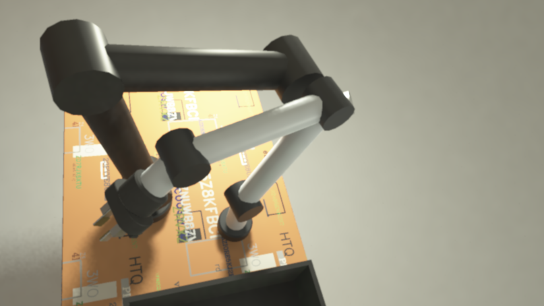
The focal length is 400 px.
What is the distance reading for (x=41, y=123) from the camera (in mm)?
2031

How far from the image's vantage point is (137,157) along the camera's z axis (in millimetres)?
769

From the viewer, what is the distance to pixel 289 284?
97.9 cm

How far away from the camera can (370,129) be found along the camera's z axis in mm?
2541

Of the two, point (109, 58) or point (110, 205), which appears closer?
point (109, 58)

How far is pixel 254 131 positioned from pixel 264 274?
0.365m

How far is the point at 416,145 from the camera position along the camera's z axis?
256.0 cm

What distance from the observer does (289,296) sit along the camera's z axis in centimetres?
96.3

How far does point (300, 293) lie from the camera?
37.69 inches

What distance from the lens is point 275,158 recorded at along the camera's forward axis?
2.594ft

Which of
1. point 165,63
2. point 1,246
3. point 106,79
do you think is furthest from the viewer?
point 1,246

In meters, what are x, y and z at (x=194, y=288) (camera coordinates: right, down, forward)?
(-0.156, 0.273, 0.810)

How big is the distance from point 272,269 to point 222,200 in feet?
0.876

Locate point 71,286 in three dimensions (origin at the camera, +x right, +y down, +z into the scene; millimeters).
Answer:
(-434, 290, 868)

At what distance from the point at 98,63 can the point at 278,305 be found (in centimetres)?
67.8

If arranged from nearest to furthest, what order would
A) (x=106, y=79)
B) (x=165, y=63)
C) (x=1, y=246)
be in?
(x=106, y=79)
(x=165, y=63)
(x=1, y=246)

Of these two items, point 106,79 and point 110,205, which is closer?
point 106,79

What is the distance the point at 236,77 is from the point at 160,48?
13.0 cm

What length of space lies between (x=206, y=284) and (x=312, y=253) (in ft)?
4.061

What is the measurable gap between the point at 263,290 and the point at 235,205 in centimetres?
23.2

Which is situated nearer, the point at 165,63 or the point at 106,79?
the point at 106,79

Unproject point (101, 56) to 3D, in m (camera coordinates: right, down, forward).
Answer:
(-0.235, -0.133, 0.548)

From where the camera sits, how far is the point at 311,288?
0.889 meters
